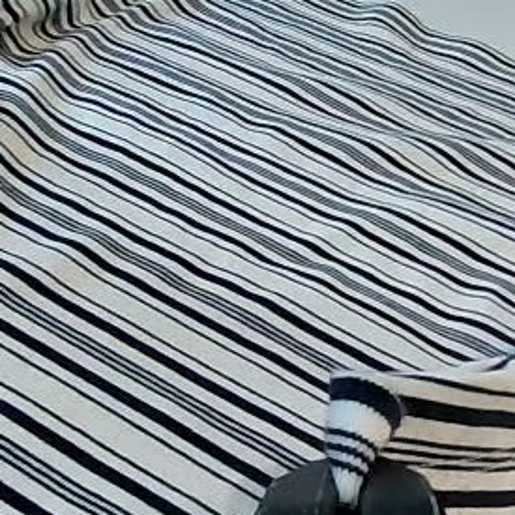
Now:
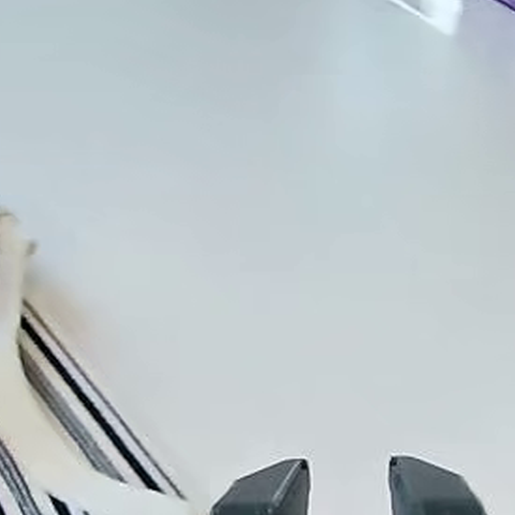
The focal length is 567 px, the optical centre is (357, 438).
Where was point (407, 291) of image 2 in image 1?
[465, 26]
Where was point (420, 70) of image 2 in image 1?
out of view
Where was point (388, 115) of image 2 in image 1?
out of view
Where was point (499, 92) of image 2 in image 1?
out of view
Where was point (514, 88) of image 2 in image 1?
out of view
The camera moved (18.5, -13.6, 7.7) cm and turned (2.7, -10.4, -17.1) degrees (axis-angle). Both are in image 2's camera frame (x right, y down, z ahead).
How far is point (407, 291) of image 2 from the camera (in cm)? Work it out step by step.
In image 1: (465, 26)
Lens distortion: small
Corrected for the turn = (465, 26) rotated by (-2.7, 10.4, 17.1) degrees = (690, 104)
Shift in x = 690 - 407 = 283 px
Pixels from centre = 690 - 357 = 333 px
Depth = (focal length * move right - pixels from centre * move ahead) / shift = (567 * 18.5 - 333 * 7.7) / 283 = (10489.5 - 2564.1) / 283 = 7925.4 / 283 = 28.0 cm
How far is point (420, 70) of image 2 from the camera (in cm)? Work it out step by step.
In image 1: out of view, so can't triangulate
Depth by eye ≈ 43.0 cm
